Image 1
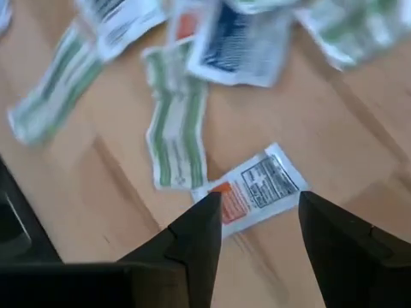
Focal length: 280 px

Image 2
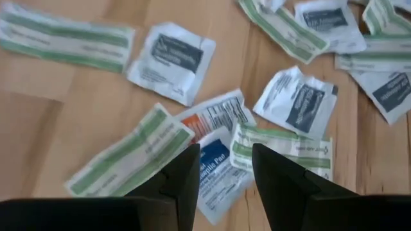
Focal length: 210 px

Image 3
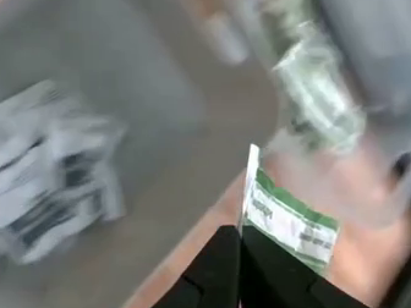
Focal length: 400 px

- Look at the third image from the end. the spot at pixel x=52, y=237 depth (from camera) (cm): 22
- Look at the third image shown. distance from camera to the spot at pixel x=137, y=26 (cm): 26
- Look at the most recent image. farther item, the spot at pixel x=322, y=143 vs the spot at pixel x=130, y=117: spot at pixel x=322, y=143
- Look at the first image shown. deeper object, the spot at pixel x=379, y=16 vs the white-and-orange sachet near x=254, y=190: white-and-orange sachet near x=254, y=190
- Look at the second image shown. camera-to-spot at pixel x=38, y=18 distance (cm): 15
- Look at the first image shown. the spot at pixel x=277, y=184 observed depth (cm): 13
